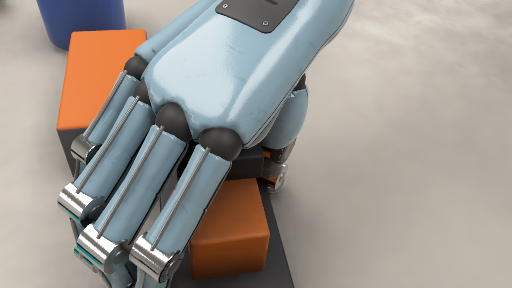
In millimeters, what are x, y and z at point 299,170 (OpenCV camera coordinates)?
(33, 20, 320)

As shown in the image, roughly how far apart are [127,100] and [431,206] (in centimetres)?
22.7

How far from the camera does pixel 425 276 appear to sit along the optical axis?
0.866 ft

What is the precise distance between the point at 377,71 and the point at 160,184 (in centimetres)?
30.5

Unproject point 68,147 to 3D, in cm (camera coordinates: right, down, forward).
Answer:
(-12.3, 0.2, 27.4)

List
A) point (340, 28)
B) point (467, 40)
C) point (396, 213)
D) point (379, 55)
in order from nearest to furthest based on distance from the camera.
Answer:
point (340, 28), point (396, 213), point (379, 55), point (467, 40)

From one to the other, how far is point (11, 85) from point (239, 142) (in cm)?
28.1

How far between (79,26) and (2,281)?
0.236 meters

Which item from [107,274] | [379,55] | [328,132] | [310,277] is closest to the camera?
[107,274]

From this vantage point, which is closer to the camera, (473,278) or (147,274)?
(147,274)

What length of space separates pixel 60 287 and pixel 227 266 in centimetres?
10.1

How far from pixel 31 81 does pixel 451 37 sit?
448mm

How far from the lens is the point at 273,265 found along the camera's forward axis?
9.28 inches

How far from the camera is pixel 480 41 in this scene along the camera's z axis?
487 millimetres

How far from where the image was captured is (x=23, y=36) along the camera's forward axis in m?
0.421

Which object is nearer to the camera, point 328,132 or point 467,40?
point 328,132

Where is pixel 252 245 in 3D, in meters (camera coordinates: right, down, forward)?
(-0.002, 0.051, 0.211)

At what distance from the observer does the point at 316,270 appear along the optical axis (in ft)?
0.857

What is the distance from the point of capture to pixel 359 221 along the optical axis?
0.953 ft

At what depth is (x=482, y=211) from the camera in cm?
30.5

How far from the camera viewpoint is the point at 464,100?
1.318ft

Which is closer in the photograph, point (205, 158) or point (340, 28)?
point (205, 158)

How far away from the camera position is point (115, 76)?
0.304m
